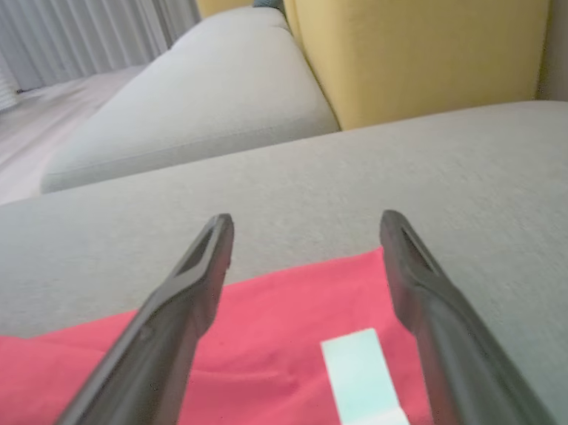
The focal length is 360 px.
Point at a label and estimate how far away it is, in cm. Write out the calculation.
Location: (361, 372)
Edges: (334, 396), (391, 379)
Span in pixels = √((391 - 334)² + (396 - 379)²) = 59 px
Real span ≈ 2.6 cm
Distance = focal length × real span / span in pixels = 360 × 2.6 / 59 = 15.9 cm
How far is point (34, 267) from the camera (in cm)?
30.7
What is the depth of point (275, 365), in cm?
18.6
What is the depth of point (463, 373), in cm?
6.3
